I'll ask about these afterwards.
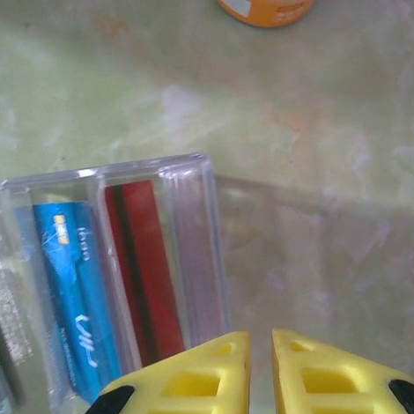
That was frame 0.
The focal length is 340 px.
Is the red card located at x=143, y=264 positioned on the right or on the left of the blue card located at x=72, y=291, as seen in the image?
right
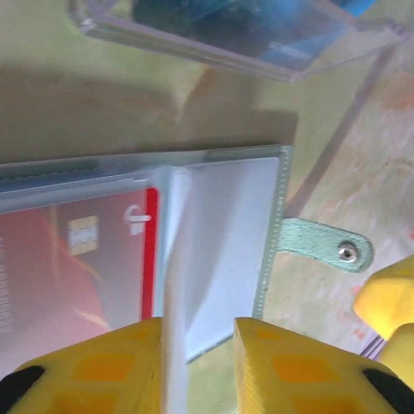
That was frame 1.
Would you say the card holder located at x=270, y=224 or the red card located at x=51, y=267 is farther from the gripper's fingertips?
the card holder
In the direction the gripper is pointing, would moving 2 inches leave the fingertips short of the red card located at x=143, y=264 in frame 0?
no
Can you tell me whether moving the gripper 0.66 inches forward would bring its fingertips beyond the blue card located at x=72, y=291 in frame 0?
no
